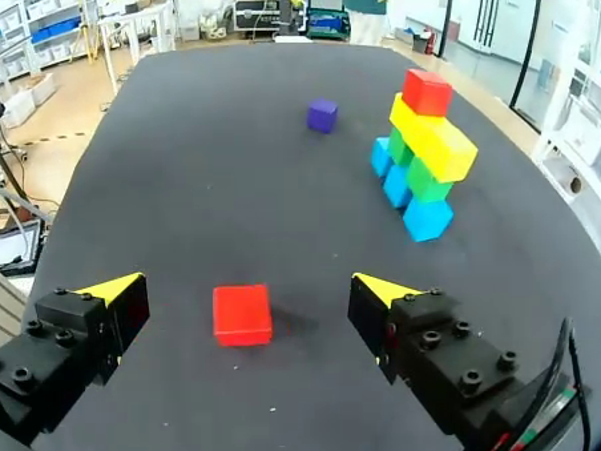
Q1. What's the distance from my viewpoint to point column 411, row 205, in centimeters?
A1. It's roughly 23.5 cm from the lens.

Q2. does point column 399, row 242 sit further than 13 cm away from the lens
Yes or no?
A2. Yes.

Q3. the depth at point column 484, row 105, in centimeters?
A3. The camera is 246.0 cm from point column 484, row 105.

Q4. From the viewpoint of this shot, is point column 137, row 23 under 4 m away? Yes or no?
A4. Yes.

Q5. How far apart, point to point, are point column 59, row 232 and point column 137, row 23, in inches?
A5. About 135.4 in, straight-line.

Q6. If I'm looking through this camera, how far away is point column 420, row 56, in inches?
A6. Maybe 132.2 in.

